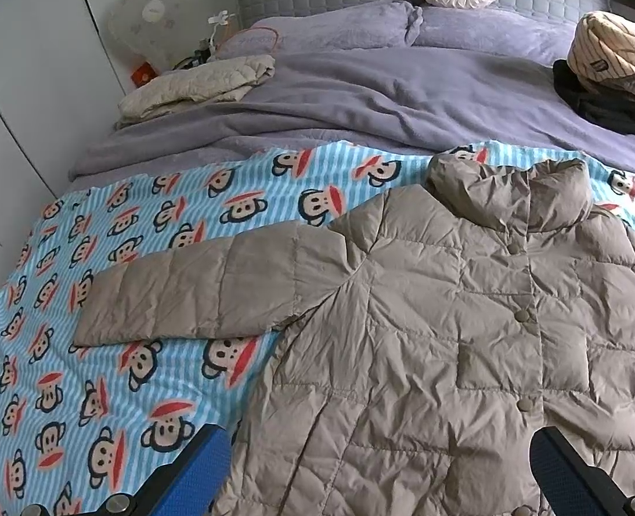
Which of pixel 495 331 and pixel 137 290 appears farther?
pixel 137 290

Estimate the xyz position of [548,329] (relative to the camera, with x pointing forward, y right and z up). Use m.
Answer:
(0.311, 0.239, -0.068)

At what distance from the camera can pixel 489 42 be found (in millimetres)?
968

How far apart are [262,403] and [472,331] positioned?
22.9 centimetres

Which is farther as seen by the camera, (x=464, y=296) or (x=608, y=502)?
(x=464, y=296)

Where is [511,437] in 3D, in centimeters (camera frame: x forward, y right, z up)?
(24.6, 16.5, -15.1)

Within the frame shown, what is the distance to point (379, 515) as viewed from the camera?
24.1 cm

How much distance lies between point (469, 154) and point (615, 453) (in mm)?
486

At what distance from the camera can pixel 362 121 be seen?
0.650 metres

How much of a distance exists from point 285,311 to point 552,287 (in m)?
0.307

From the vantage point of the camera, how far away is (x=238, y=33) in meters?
1.335

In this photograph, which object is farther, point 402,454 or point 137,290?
point 137,290

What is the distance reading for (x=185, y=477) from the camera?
0.258 ft

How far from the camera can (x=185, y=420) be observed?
0.369 metres

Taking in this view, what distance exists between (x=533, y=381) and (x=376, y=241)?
0.777ft

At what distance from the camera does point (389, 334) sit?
1.157 ft

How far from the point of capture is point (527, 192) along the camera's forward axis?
40.7 cm
